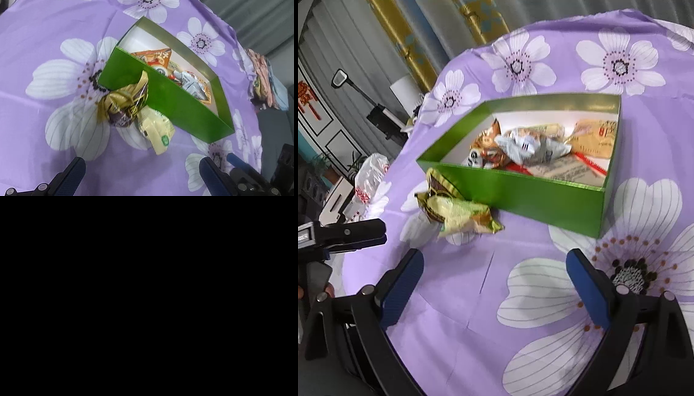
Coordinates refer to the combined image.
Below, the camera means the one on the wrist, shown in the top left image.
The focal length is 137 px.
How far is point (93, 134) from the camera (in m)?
0.168
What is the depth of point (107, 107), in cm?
15.5
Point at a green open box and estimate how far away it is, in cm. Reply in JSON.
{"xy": [166, 97], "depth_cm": 19.2}
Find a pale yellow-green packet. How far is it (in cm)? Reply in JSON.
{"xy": [157, 131], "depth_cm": 17.9}
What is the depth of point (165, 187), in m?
0.186
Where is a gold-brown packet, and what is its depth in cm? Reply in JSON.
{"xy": [124, 104], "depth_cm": 15.6}
